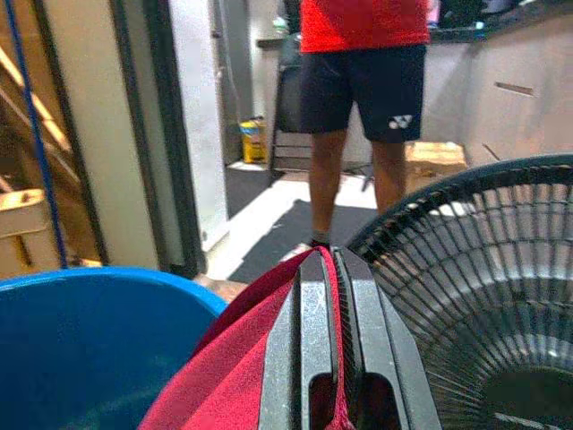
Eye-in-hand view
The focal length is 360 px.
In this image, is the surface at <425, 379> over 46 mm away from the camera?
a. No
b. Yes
b. Yes
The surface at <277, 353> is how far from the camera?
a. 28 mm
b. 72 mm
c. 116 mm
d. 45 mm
b. 72 mm
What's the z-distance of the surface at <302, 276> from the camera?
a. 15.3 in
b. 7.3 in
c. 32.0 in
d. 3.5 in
d. 3.5 in
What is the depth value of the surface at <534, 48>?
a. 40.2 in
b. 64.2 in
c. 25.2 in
a. 40.2 in
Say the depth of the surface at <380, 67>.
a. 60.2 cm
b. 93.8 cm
b. 93.8 cm
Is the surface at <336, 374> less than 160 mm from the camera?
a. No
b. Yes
b. Yes
